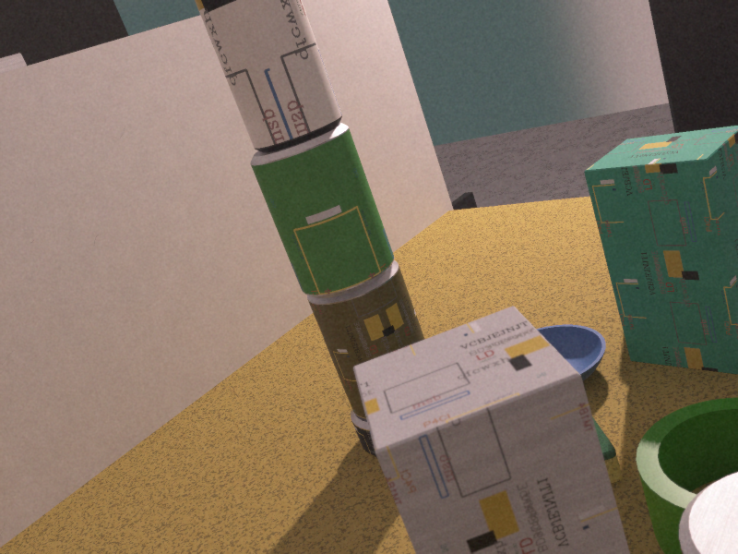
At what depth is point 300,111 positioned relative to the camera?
0.47 m

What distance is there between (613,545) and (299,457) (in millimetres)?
402

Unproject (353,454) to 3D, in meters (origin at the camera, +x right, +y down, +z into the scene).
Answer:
(-0.013, 0.146, 0.587)

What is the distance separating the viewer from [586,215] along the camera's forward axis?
35.82 inches

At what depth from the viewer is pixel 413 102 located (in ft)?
3.54

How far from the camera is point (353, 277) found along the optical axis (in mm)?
502

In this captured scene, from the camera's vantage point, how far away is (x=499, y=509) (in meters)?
0.23

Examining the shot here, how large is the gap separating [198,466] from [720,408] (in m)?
0.45

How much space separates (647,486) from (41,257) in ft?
1.84

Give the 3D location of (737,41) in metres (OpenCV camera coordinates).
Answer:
(0.657, -0.420, 1.274)

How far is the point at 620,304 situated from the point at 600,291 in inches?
6.06

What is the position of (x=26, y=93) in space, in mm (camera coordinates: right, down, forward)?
(-320, -171, 668)

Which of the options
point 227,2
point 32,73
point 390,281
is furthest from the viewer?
point 32,73

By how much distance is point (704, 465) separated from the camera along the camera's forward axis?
0.42 meters

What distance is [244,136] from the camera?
0.85m

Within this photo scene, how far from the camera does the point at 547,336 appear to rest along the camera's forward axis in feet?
2.04

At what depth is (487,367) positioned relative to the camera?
24.3 centimetres

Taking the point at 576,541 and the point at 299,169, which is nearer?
the point at 576,541

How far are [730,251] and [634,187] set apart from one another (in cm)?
7.6

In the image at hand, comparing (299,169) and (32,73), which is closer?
(299,169)

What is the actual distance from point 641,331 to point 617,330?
0.07m

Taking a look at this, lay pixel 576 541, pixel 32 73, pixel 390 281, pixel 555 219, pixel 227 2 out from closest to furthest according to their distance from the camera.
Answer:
pixel 576 541 < pixel 227 2 < pixel 390 281 < pixel 32 73 < pixel 555 219

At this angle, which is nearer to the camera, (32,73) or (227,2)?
(227,2)
